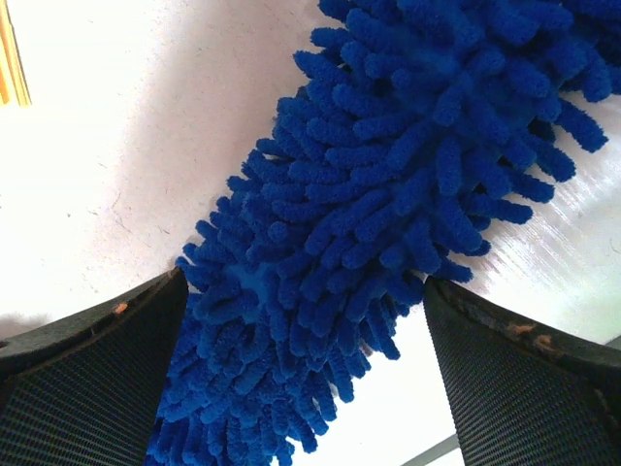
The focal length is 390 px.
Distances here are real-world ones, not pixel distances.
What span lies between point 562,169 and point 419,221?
4.7 cm

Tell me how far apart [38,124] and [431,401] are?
0.232 m

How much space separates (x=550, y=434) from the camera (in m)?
0.073

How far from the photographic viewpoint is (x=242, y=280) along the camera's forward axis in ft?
0.503

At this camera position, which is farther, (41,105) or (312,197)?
(41,105)

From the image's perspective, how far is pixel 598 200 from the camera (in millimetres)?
140

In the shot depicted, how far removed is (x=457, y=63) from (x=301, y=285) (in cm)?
8.5

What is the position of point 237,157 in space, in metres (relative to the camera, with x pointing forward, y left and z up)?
(0.169, 0.032, 0.035)

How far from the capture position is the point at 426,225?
124 millimetres

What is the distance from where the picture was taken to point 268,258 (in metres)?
0.138

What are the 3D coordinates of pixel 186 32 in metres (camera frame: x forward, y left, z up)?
(0.162, 0.052, 0.087)

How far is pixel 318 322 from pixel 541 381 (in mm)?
71

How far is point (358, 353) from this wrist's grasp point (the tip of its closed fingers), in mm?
36

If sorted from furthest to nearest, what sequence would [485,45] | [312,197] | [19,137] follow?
[19,137]
[312,197]
[485,45]

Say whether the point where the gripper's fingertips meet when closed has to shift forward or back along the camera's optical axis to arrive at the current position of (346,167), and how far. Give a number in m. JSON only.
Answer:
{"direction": "back", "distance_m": 0.023}

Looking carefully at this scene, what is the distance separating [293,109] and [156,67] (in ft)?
0.256

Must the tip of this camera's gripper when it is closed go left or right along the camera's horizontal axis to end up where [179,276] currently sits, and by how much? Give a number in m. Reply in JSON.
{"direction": "left", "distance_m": 0.047}

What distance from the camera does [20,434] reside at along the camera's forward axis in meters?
0.067

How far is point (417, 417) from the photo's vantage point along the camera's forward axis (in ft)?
0.584

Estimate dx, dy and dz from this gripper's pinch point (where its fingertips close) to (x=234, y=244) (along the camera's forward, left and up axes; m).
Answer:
(0.001, 0.028, 0.015)

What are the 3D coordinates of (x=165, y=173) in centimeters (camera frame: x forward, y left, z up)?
(17.9, 6.7, 3.0)

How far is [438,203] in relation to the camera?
12.3 centimetres

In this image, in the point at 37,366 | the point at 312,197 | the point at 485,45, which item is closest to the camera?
the point at 37,366

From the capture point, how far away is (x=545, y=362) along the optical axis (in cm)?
7.4

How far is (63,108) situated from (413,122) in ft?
0.549

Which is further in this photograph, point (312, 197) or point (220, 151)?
point (220, 151)
